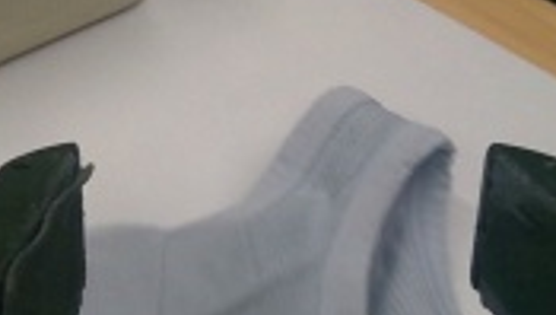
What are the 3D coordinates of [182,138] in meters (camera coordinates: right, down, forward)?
(-0.041, -0.008, 0.291)

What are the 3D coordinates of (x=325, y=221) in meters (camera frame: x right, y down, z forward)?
(0.017, 0.023, 0.259)

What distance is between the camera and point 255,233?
25.9cm

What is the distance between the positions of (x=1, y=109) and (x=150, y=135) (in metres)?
0.065

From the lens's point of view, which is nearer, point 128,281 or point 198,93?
point 128,281

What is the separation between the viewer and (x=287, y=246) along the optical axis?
10.14 inches

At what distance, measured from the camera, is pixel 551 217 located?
0.277 feet

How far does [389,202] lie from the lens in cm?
25.1

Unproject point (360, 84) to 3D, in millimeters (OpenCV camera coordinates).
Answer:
(38, -35, 331)

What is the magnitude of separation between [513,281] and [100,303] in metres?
0.167

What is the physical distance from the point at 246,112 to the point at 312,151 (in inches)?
1.92

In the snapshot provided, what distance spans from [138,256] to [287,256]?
0.178ft

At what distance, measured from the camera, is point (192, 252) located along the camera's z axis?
0.818 ft

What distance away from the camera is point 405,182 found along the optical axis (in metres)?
0.257

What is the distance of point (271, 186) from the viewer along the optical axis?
0.900 ft

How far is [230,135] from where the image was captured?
0.969 feet

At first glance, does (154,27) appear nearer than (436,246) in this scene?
No

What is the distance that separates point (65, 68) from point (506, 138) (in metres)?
0.202

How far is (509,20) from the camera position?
1.392 ft

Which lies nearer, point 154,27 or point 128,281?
point 128,281

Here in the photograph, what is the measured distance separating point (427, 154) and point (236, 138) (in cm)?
8.1
